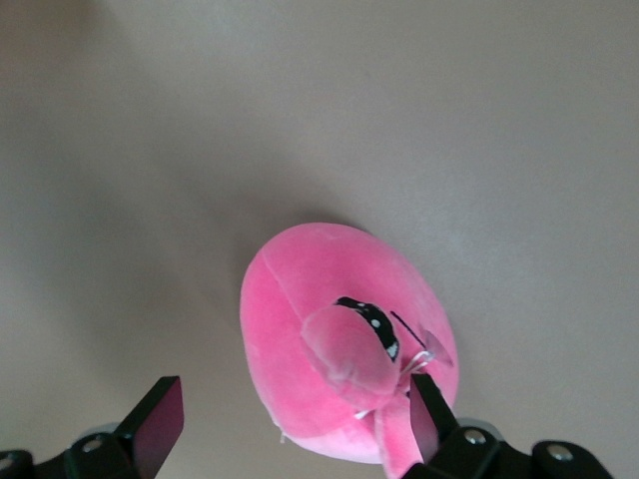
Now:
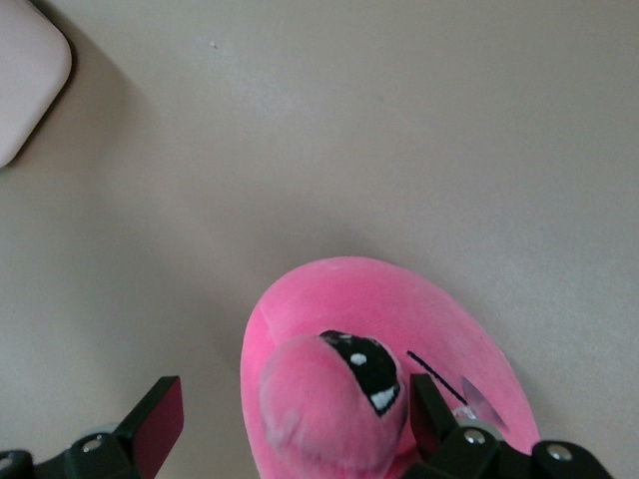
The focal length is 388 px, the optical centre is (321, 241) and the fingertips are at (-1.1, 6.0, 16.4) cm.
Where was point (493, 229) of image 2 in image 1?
[444, 207]
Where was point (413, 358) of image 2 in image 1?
[394, 316]
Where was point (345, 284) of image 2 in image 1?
[345, 256]
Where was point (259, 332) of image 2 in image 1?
[268, 287]
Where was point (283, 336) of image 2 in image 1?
[296, 294]
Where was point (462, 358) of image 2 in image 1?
[423, 315]
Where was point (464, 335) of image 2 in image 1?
[423, 297]
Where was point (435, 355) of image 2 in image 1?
[408, 314]
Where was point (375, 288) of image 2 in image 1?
[367, 261]
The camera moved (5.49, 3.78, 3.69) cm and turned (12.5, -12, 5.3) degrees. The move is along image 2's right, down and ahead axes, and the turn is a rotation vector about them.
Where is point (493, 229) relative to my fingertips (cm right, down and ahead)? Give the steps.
Match in image 1: (444, 207)
Lens distortion: small
With the camera's turn undone = (444, 207) rotated by (-12.5, 12, -5.3) degrees = (542, 277)
Shift in x = 542 - 493 = 49 px
Pixels from centre = 542 - 321 = 221 px
Depth = (focal length × move right - pixels from centre × move ahead) / shift = (388 × 5.49 - 221 × 3.69) / 49 = (2130.12 - 815.49) / 49 = 1314.63 / 49 = 26.8 cm
Right of the camera = (x - centre x) × depth / focal length = (493 - 321) × 26.8 / 388 = 11.9 cm
Down from the camera = (y - centre y) × depth / focal length = (229 - 241) × 26.8 / 388 = -0.8 cm
From the fingertips = (right, down, depth) - fingertips = (11.9, -0.8, 26.8) - (-1.1, 6.0, 16.4) = (13.0, -6.8, 10.4) cm
Would the fingertips close on that exact spot? no
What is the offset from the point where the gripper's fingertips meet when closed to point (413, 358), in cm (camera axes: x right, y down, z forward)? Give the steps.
Match in image 1: (394, 316)
Lens distortion: small
With the camera's turn undone = (394, 316) rotated by (-12.5, 12, -5.3) degrees = (504, 406)
Shift in x = 504 - 413 = 91 px
Pixels from centre = 504 - 321 = 183 px
Depth = (focal length × move right - pixels from centre × move ahead) / shift = (388 × 5.49 - 183 × 3.69) / 91 = (2130.12 - 675.27) / 91 = 1454.85 / 91 = 16.0 cm
Right of the camera = (x - centre x) × depth / focal length = (413 - 321) × 16.0 / 388 = 3.8 cm
Down from the camera = (y - centre y) × depth / focal length = (358 - 241) × 16.0 / 388 = 4.8 cm
From the fingertips = (right, down, depth) - fingertips = (3.8, 4.8, 16.0) - (-1.1, 6.0, 16.4) = (4.9, -1.2, -0.4) cm
Would the fingertips close on that exact spot? maybe
